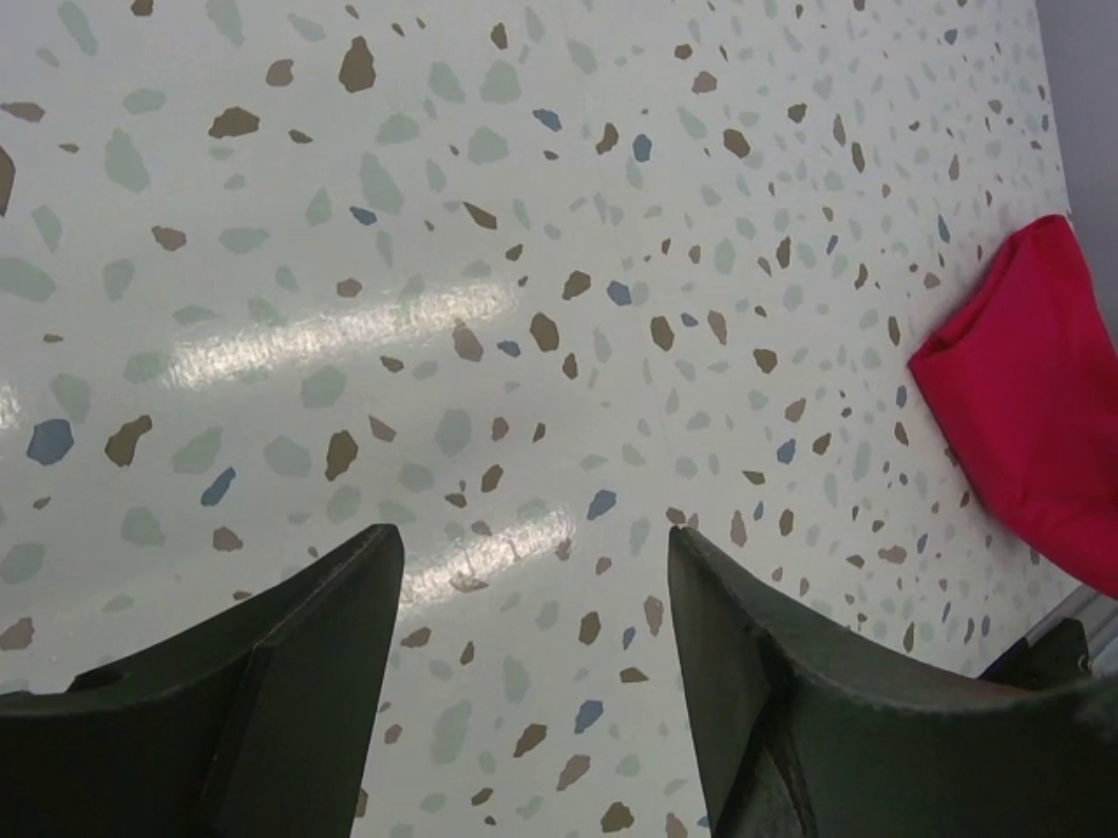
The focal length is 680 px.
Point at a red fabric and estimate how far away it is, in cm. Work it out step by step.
Location: (1019, 374)
Opposite edges: (986, 279), (1085, 581)
Span in pixels = √((1085 − 986)² + (581 − 279)²) = 318 px
True span ≈ 22.8 cm
Depth = focal length × true span ÷ span in pixels = 680 × 22.8 ÷ 318 = 48.8 cm
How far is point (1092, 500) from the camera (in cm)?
49.0
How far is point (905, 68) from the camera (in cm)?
48.4
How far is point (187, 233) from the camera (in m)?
0.250
